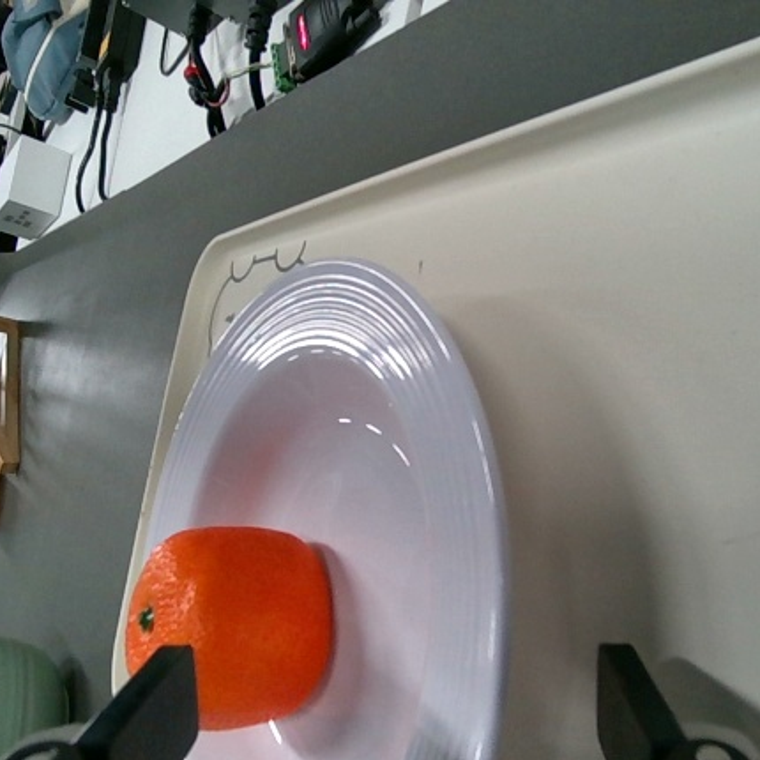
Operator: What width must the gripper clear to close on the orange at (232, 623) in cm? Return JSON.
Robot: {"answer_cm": 7.0}
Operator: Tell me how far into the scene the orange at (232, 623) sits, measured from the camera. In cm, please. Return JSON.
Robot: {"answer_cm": 21.1}
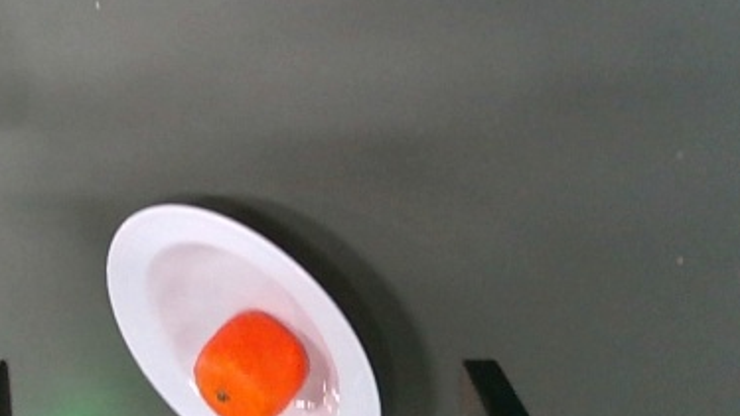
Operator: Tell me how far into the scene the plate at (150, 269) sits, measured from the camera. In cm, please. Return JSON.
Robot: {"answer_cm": 52.8}
